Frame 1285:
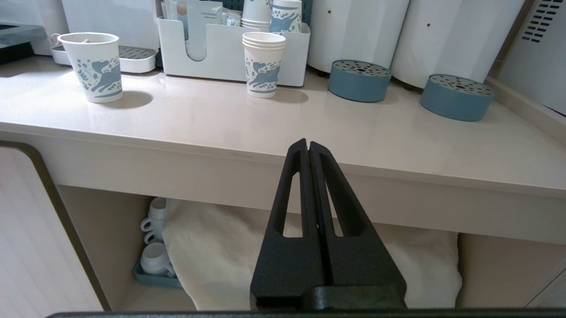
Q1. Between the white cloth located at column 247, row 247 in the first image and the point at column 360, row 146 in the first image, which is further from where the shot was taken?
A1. The white cloth located at column 247, row 247 in the first image

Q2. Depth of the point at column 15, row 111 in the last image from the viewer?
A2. 39.8 cm

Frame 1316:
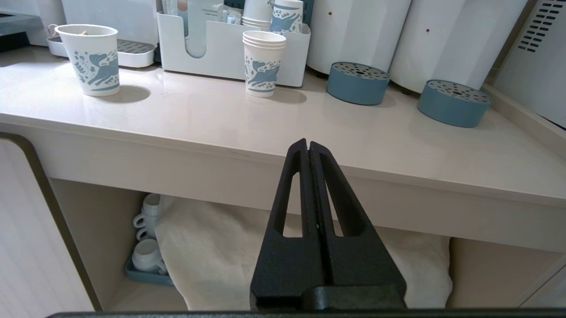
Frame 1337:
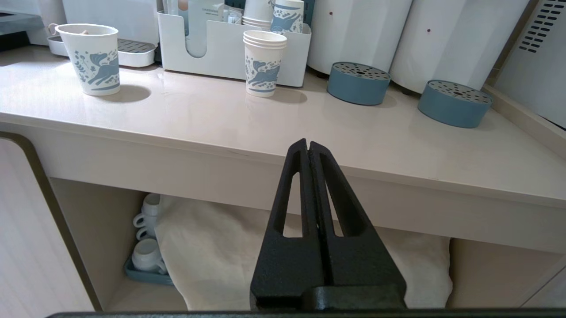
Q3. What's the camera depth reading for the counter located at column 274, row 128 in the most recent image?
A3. 42.4 cm

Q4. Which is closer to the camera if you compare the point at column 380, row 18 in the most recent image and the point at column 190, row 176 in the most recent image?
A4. The point at column 190, row 176 in the most recent image

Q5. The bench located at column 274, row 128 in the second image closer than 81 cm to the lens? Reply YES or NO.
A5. YES

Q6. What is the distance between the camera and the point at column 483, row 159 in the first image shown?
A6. 41.0 cm

